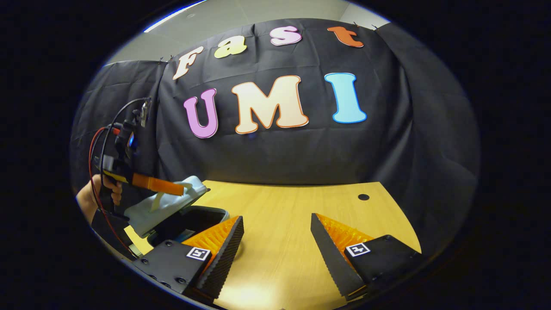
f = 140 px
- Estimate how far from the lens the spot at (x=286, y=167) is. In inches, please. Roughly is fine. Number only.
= 28
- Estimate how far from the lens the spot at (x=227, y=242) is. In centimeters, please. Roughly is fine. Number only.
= 9
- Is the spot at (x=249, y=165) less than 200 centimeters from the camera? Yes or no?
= Yes
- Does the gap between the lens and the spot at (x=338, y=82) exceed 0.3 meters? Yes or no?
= Yes
